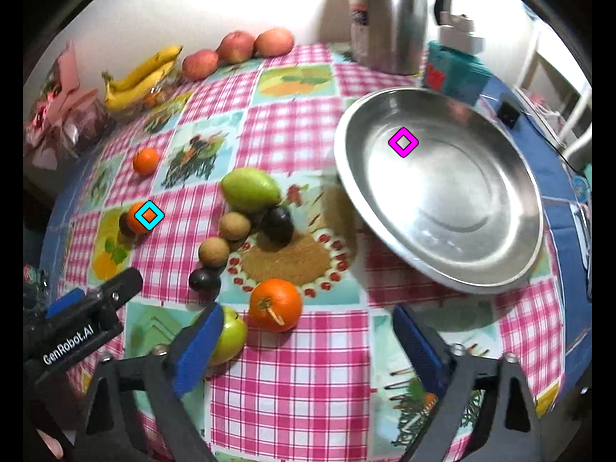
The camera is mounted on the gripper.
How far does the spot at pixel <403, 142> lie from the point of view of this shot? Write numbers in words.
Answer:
Twenty centimetres.
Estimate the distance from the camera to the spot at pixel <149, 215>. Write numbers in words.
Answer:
Nineteen centimetres.
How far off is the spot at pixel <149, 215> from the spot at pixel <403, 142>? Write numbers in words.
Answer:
Twenty-eight centimetres.
